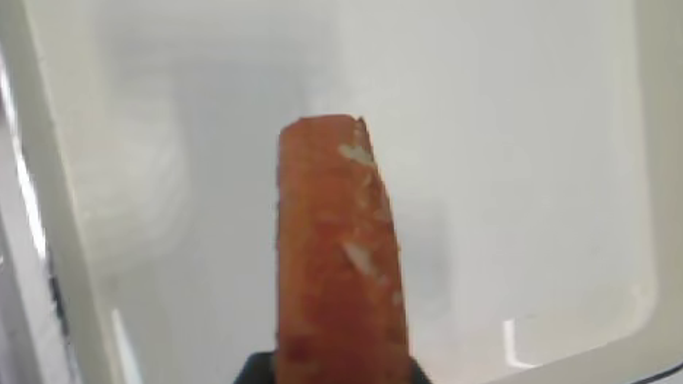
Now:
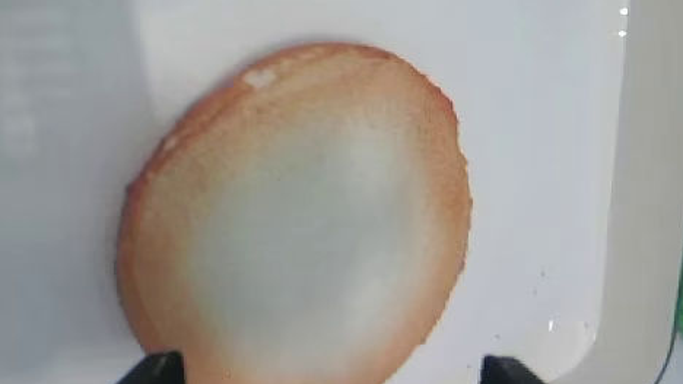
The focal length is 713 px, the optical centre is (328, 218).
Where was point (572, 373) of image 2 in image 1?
[636, 333]
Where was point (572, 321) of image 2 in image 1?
[628, 285]
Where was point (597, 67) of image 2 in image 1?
[611, 69]
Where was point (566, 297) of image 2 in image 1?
[618, 261]
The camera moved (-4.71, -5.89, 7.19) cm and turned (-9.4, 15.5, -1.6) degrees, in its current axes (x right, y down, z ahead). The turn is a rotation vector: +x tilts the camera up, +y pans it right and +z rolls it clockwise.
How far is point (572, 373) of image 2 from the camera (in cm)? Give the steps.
Match in image 1: (636, 333)
Lens distortion: small
Without the rotation = (636, 333) rotated by (9.4, -15.5, 1.6) degrees = (422, 216)
Parallax in y = 216 − 373 = -157 px
Pixels from centre = 216 − 218 = -2 px
Depth = (focal length × move down − pixels from centre × move ahead) / parallax = (713 × (-5.89) − (-2) × 7.19) / (-157) = (-4199.57 − (-14.38)) / (-157) = -4185.19 / (-157) = 26.7 cm
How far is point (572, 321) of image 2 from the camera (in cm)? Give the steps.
Match in image 1: (628, 285)
Lens distortion: small
Without the rotation = (628, 285) rotated by (9.4, -15.5, 1.6) degrees = (419, 172)
Parallax in x = 419 − 572 = -153 px
Pixels from centre = 419 − 328 = 91 px
Depth = (focal length × move right − pixels from centre × move ahead) / parallax = (713 × (-4.71) − 91 × 7.19) / (-153) = (-3358.23 − 654.29) / (-153) = -4012.52 / (-153) = 26.2 cm
